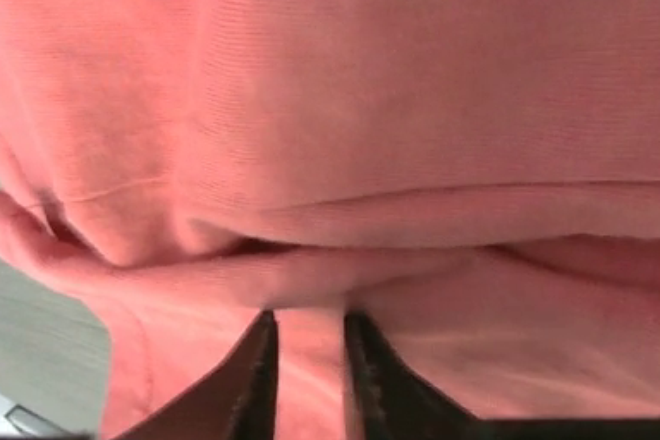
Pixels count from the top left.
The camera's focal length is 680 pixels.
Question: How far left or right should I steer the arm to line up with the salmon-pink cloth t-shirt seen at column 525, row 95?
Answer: 2.9 cm right

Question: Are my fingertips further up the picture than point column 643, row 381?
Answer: yes

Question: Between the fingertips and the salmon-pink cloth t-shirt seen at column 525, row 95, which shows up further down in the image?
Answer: the fingertips

